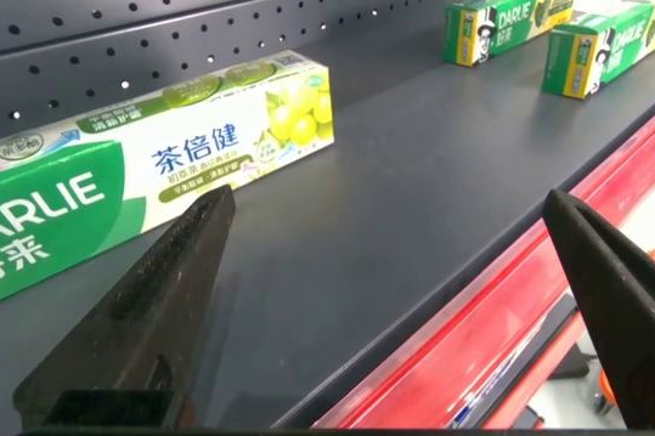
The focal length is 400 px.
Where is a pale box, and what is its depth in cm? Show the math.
Position in the image: (151, 158)
Edges: (117, 103), (161, 223)
Span in pixels = √((161 - 117)² + (223 - 103)²) = 128 px
Physical span ≈ 6.2 cm
Distance = focal length × physical span / span in pixels = 400 × 6.2 / 128 = 19.4 cm
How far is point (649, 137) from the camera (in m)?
0.258
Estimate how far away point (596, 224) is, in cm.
10.5
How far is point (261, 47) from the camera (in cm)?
37.5
